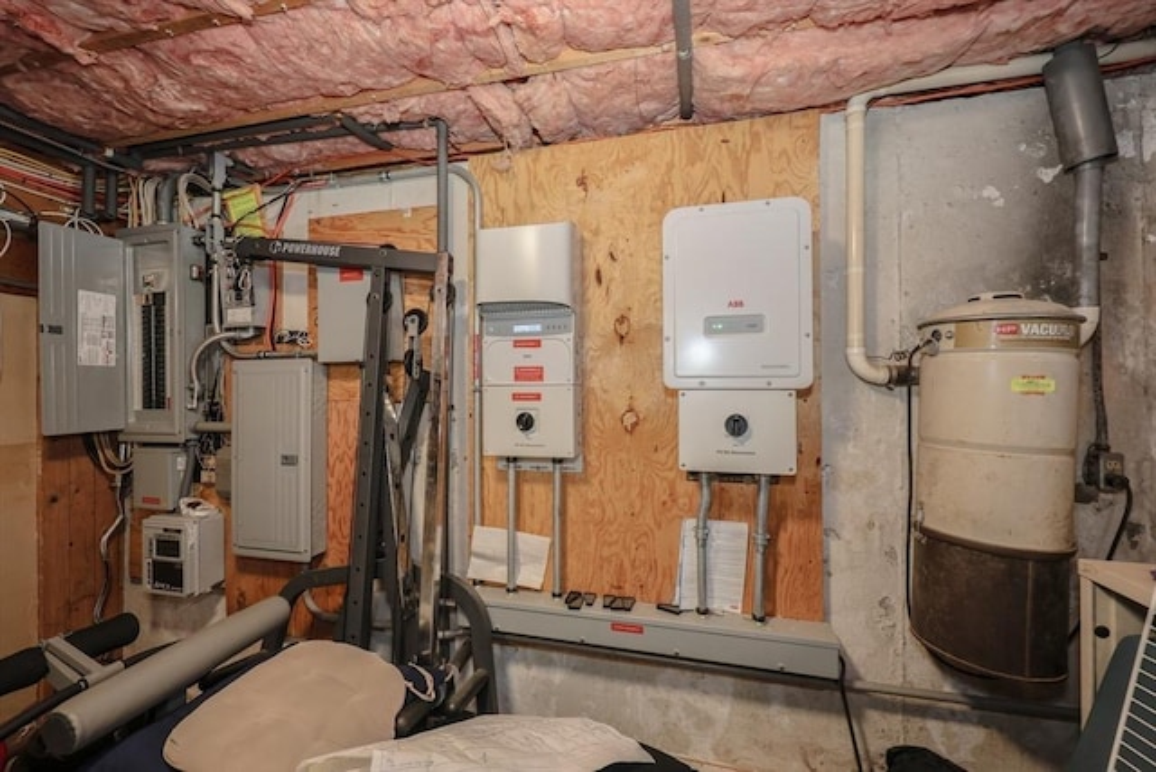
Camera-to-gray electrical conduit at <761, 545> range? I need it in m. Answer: approx. 1.50 metres
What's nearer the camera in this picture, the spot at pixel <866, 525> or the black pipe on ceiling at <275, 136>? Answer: the spot at pixel <866, 525>
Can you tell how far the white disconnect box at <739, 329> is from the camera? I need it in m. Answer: approx. 1.47 metres
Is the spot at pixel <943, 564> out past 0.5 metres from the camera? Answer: yes
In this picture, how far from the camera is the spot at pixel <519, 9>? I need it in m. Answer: approx. 1.30 metres
